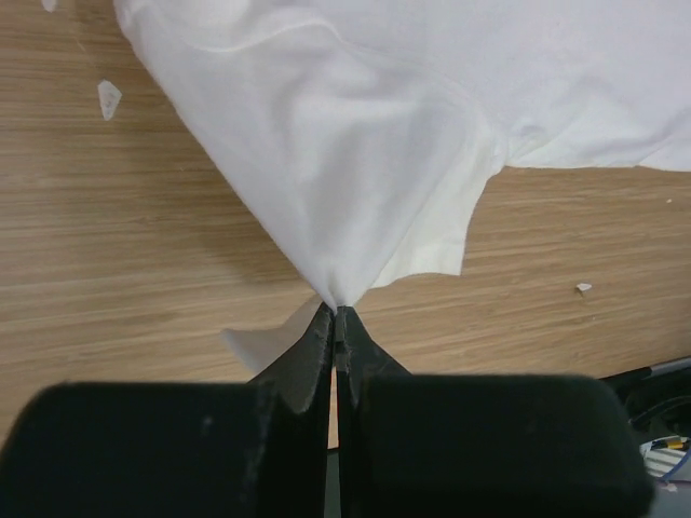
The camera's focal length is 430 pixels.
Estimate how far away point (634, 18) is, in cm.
27.8
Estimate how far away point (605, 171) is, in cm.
31.0
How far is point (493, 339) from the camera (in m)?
0.319
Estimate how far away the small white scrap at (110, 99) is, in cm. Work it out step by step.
Actual span: about 1.6 cm
Endpoints: (110, 82), (110, 119)
Span in pixels = 119 - 82 = 37 px
Depth = focal length * actual span / span in pixels = 430 * 1.6 / 37 = 18.6 cm
